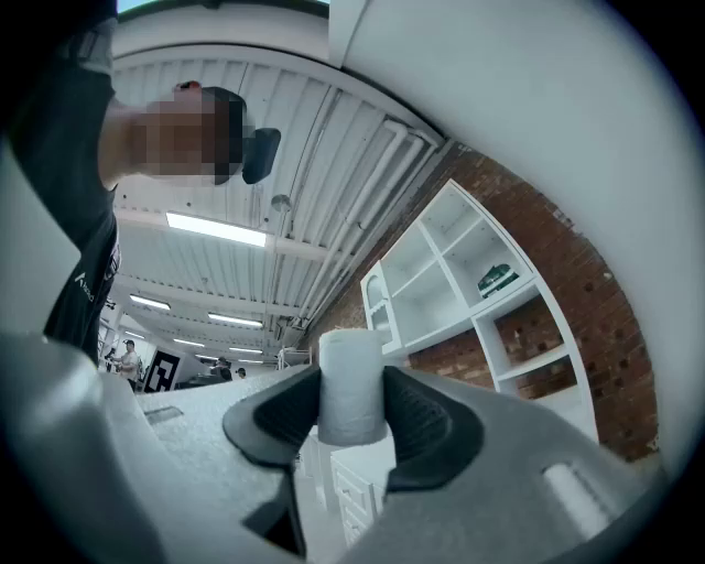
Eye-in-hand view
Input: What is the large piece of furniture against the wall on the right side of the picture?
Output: It is a white shelving unit with open compartments.
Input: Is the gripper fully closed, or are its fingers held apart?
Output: The gripper's fingers are held apart, with a white cylindrical object between them.
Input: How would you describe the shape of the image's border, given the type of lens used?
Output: Rounded, with dark corners
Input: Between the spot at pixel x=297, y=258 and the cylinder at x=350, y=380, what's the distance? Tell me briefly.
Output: I get 264 cm.
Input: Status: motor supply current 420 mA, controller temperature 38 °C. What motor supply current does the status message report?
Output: 420 mA
